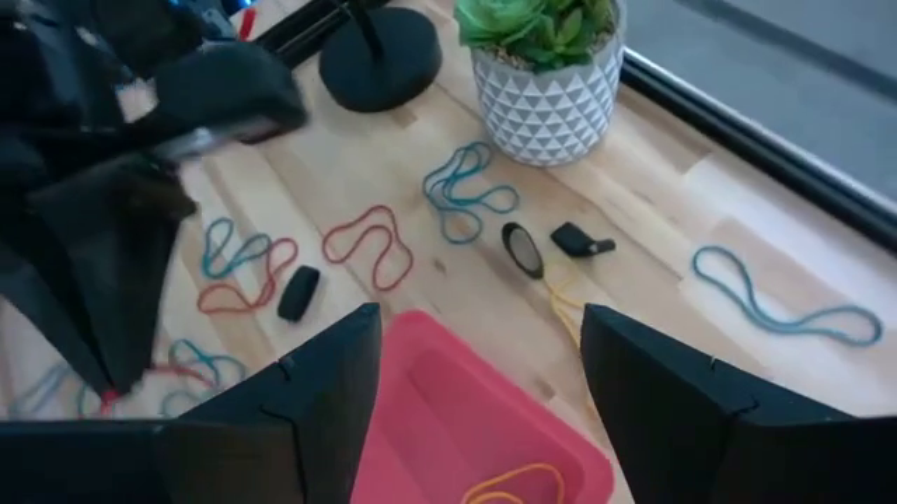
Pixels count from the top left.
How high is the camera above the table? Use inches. Approx. 15.3 inches.
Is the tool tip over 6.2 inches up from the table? Yes.
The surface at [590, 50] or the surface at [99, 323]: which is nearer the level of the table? The surface at [590, 50].
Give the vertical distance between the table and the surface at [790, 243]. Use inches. Approx. 0.0 inches.
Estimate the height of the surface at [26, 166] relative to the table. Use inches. Approx. 11.8 inches.
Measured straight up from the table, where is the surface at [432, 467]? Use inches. Approx. 0.0 inches.
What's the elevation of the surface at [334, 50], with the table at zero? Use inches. Approx. 1.0 inches.
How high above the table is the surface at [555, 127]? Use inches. Approx. 2.5 inches.
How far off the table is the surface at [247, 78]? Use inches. Approx. 11.8 inches.
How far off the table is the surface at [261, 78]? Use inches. Approx. 11.7 inches.
